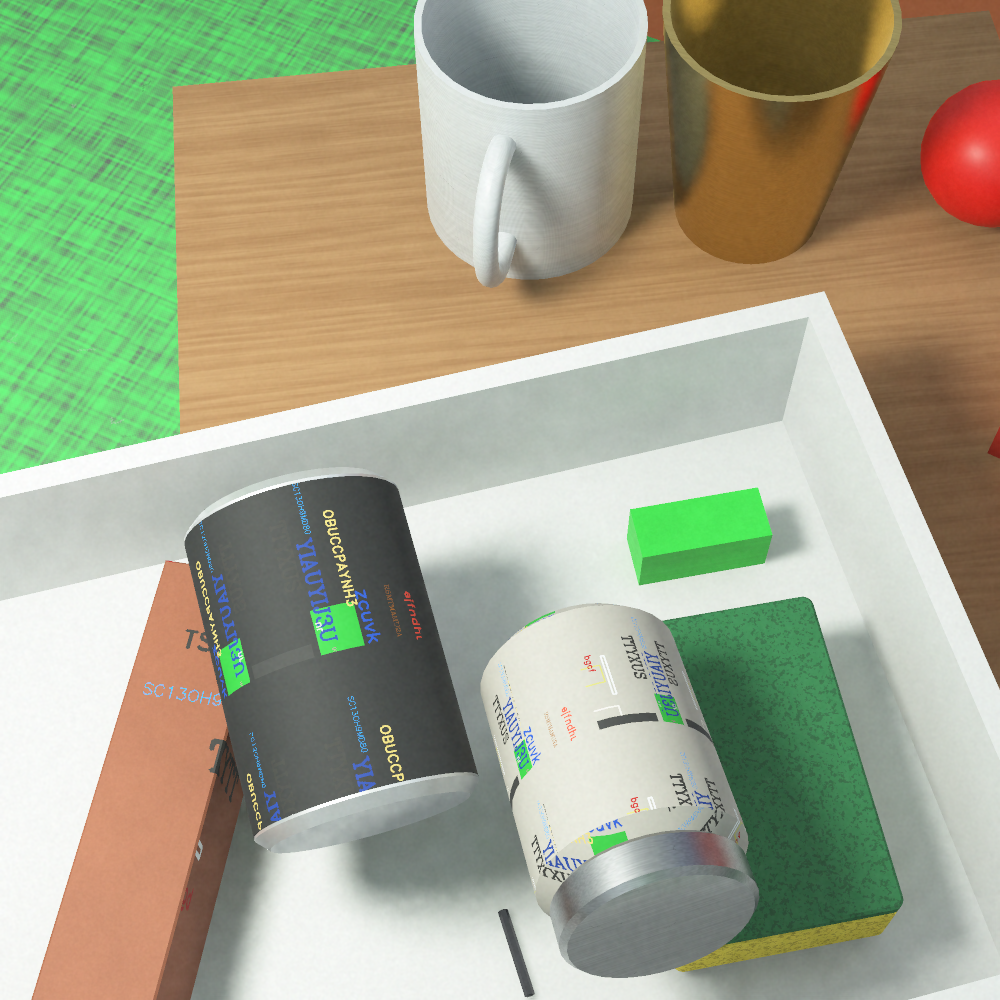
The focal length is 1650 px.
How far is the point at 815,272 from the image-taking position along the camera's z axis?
71.4 cm

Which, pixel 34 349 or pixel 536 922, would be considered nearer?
pixel 536 922

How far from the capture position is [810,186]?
0.668 m

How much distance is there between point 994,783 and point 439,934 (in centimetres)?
19.4

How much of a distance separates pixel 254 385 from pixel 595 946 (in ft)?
0.988

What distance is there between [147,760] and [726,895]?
201 millimetres

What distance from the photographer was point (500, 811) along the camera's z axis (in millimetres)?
594

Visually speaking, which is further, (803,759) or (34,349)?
(34,349)

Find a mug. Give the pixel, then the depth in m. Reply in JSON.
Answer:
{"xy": [529, 145], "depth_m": 0.639}

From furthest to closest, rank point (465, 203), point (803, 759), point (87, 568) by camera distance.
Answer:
point (465, 203), point (87, 568), point (803, 759)

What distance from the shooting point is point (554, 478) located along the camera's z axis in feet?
2.170

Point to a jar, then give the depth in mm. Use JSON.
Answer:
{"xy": [617, 792], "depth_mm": 479}

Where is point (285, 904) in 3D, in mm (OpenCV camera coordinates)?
(-75, 141, 578)

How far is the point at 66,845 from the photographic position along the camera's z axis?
59.0 cm

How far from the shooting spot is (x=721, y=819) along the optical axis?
1.588ft

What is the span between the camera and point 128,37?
2.583 feet

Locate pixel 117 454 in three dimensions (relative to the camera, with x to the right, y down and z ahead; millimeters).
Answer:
(-135, -16, 585)

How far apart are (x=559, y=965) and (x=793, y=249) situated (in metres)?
0.324

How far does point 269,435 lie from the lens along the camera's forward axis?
1.931 feet
